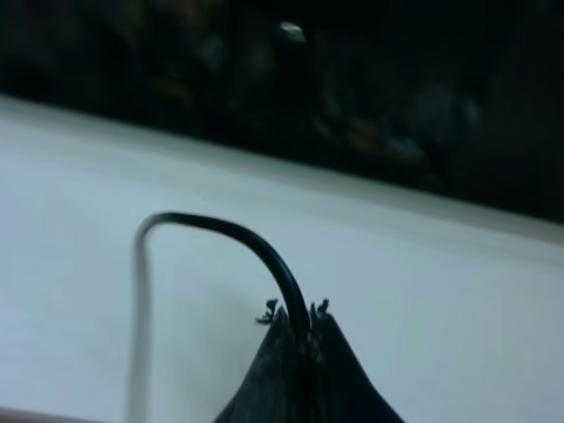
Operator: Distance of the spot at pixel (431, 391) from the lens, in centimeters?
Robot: roughly 46.5 cm
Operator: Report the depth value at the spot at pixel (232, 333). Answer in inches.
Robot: roughly 16.8 in
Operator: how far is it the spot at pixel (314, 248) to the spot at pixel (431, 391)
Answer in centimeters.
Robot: roughly 25.3 cm
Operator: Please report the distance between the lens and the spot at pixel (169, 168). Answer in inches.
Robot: roughly 14.3 in
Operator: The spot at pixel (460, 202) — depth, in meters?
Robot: roughly 0.443 m
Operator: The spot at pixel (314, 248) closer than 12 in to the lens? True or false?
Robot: false
